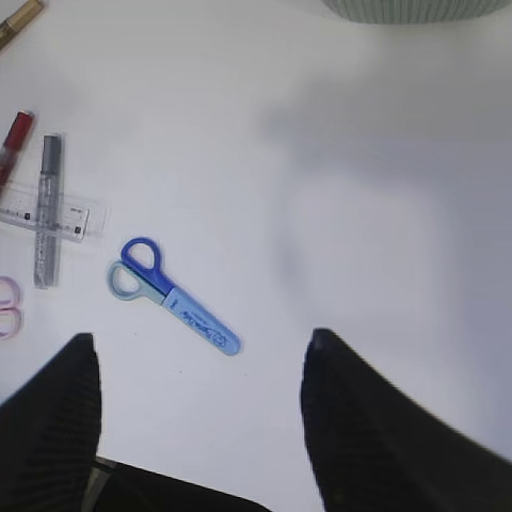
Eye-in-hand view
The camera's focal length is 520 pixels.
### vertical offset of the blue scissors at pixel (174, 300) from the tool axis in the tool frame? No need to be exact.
down by 0.14 meters

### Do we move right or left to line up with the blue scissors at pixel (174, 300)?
left

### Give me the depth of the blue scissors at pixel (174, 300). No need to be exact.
0.41 meters

